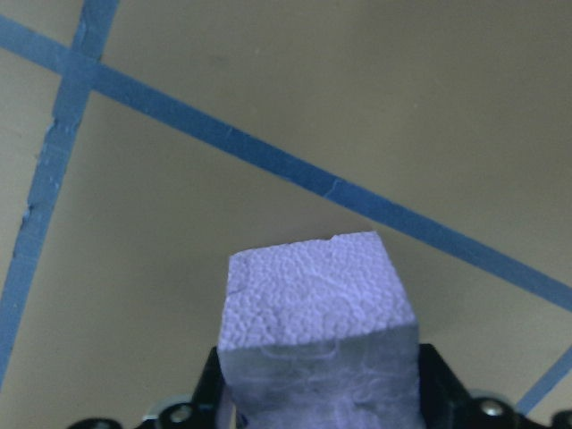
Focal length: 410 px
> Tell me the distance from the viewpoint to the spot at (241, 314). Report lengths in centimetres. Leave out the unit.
12.8
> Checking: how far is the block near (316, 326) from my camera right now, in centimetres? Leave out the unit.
11.9
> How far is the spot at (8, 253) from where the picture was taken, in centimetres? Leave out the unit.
16.8
